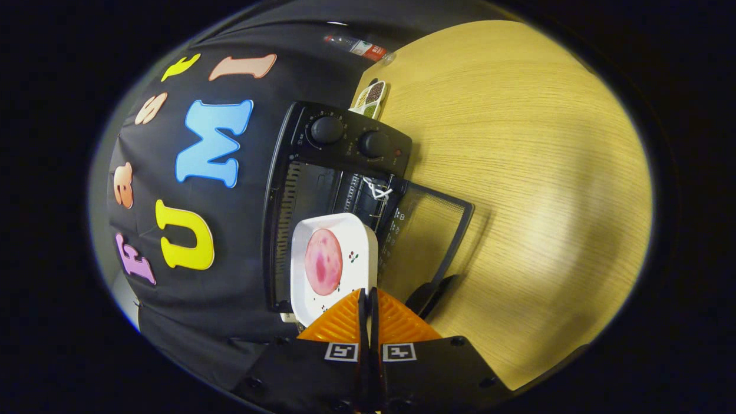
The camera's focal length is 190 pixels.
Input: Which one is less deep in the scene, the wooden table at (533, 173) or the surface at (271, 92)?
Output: The wooden table at (533, 173).
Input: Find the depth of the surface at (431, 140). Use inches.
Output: ~9.7 in.
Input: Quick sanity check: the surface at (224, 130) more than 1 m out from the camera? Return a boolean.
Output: False
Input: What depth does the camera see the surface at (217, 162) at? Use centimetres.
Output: ~51.5 cm.
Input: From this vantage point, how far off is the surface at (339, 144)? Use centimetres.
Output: ~20.7 cm.
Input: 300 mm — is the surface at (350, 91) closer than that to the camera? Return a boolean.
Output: False
